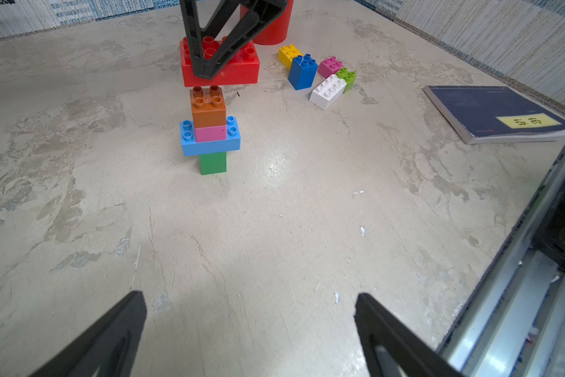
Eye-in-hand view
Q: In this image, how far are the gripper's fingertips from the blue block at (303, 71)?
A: 0.348 m.
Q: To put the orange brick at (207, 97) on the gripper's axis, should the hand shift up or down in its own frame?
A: Up.
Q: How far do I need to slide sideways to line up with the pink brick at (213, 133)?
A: Left 0.039 m.
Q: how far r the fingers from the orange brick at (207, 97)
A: 0.166 m.
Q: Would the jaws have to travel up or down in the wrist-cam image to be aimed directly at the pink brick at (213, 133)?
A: Up.
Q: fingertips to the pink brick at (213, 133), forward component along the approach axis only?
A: 0.149 m.
